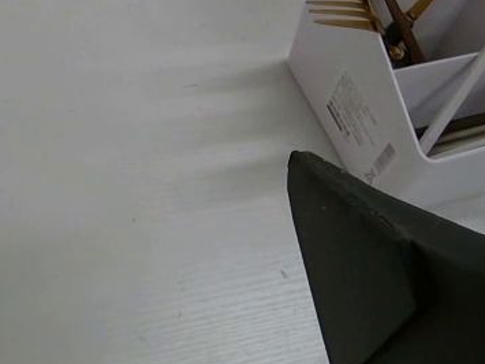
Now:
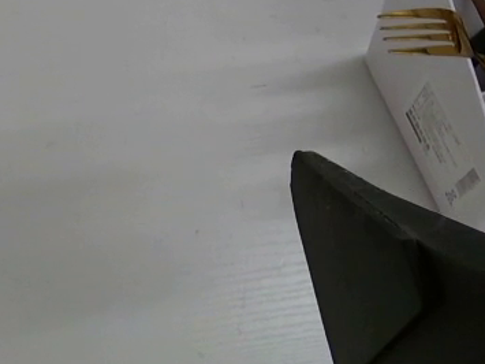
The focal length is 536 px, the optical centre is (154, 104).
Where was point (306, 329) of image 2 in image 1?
[244, 307]
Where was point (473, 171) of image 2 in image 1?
[389, 146]
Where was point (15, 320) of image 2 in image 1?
out of view
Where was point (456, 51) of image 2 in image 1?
[372, 27]
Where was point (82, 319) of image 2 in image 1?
[17, 310]
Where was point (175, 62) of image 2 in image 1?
[110, 64]
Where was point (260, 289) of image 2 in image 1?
[198, 272]
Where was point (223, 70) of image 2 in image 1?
[156, 72]
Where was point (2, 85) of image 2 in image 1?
out of view
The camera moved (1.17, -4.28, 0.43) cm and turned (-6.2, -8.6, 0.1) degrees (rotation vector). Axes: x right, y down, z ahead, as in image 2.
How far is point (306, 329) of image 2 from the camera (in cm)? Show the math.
Match in image 1: (244, 307)
Lens distortion: small
Corrected for the turn = (244, 307) rotated by (6.2, 8.6, -0.1) degrees = (325, 249)
Shift in y = 249 - 329 = -80 px
Pixels from centre = 249 - 104 = 145 px
Depth = (focal length * move down - pixels from centre * move ahead) / shift = (536 * (-4.28) - 145 * 0.43) / (-80) = (-2294.08 - 62.35) / (-80) = -2356.43 / (-80) = 29.5 cm
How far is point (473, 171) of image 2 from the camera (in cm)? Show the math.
Match in image 1: (389, 146)
Lens distortion: small
Corrected for the turn = (389, 146) rotated by (6.2, 8.6, -0.1) degrees = (492, 88)
Shift in y = 88 - 171 = -83 px
Pixels from centre = 88 - 104 = -16 px
Depth = (focal length * move down - pixels from centre * move ahead) / shift = (536 * (-4.28) - (-16) * 0.43) / (-83) = (-2294.08 - (-6.88)) / (-83) = -2287.2 / (-83) = 27.6 cm
